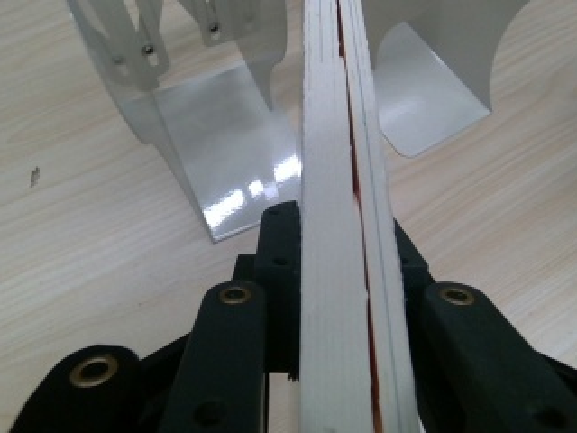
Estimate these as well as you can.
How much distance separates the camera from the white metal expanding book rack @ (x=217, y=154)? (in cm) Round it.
28
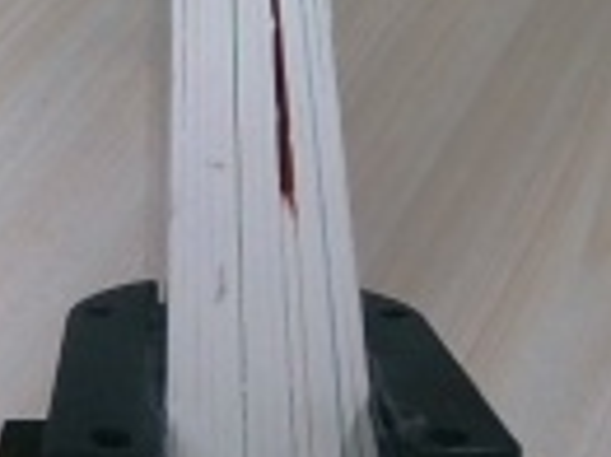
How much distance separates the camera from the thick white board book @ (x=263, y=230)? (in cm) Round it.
11
